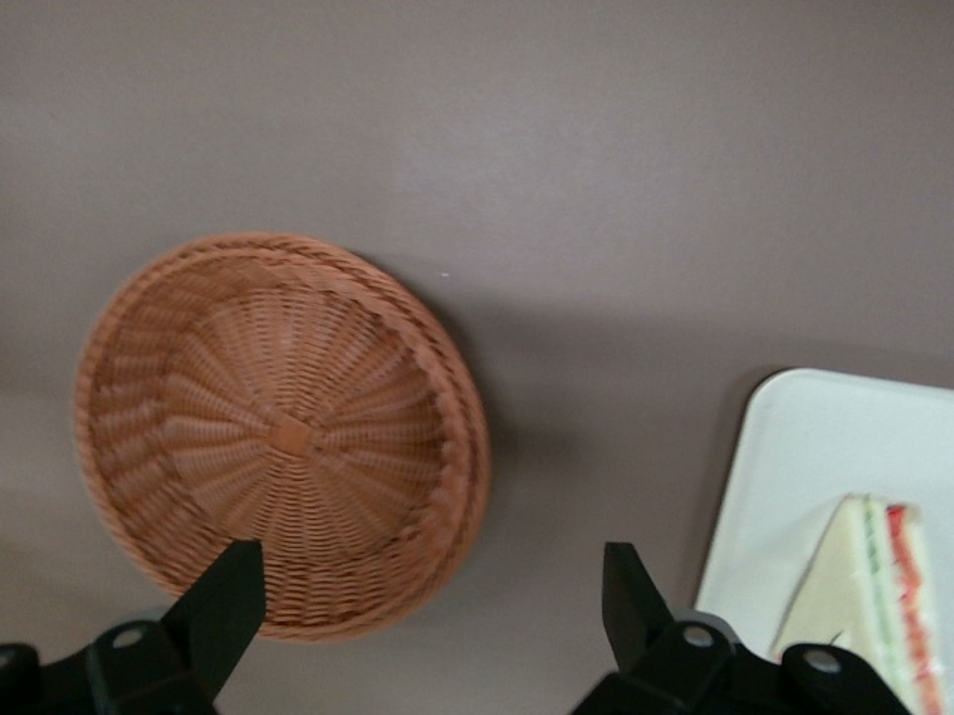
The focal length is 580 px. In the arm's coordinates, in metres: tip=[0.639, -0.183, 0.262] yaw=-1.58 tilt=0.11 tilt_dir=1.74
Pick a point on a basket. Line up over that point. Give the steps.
Basket: pixel (276, 432)
Going straight down, the gripper lands at: (500, 371)
Error right in the picture ≈ -0.167 m
Error up in the picture ≈ -0.047 m
Picture right, in the arm's axes = (cos(yaw), sin(yaw)) = (cos(-1.58), sin(-1.58)) = (-0.009, -1.000)
Picture up, in the arm's axes = (-sin(yaw), cos(yaw)) = (1.000, -0.009)
Move = error right × picture right + error up × picture up = -0.167 × (-0.009, -1.000) + (-0.047) × (1.000, -0.009) = (-0.045, 0.167) m
Target = tip + move = (0.639, -0.183) + (-0.045, 0.167) = (0.594, -0.016) m
Length of the move = √((-0.045)² + 0.167²) = 0.173 m
Lined up before the move (within 0.02 m)? 0.173 ≥ 0.02, so no
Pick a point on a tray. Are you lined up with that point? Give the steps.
Tray: pixel (775, 477)
Going straight down, the gripper lands at: (500, 371)
Error right in the picture ≈ 0.197 m
Error up in the picture ≈ -0.075 m
Picture right, in the arm's axes = (cos(yaw), sin(yaw)) = (cos(-1.58), sin(-1.58)) = (-0.009, -1.000)
Picture up, in the arm's axes = (-sin(yaw), cos(yaw)) = (1.000, -0.009)
Move = error right × picture right + error up × picture up = 0.197 × (-0.009, -1.000) + (-0.075) × (1.000, -0.009) = (-0.077, -0.196) m
Target = tip + move = (0.639, -0.183) + (-0.077, -0.196) = (0.562, -0.379) m
Length of the move = √((-0.077)² + (-0.196)²) = 0.211 m
Lined up (within 0.02 m)? 0.211 ≥ 0.02, so no
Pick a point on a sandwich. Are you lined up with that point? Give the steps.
Sandwich: pixel (872, 596)
Going straight down, the gripper lands at: (500, 371)
Error right in the picture ≈ 0.252 m
Error up in the picture ≈ -0.145 m
Picture right, in the arm's axes = (cos(yaw), sin(yaw)) = (cos(-1.58), sin(-1.58)) = (-0.009, -1.000)
Picture up, in the arm's axes = (-sin(yaw), cos(yaw)) = (1.000, -0.009)
Move = error right × picture right + error up × picture up = 0.252 × (-0.009, -1.000) + (-0.145) × (1.000, -0.009) = (-0.147, -0.251) m
Target = tip + move = (0.639, -0.183) + (-0.147, -0.251) = (0.492, -0.434) m
Length of the move = √((-0.147)² + (-0.251)²) = 0.291 m
Lined up (within 0.02 m)? 0.291 ≥ 0.02, so no
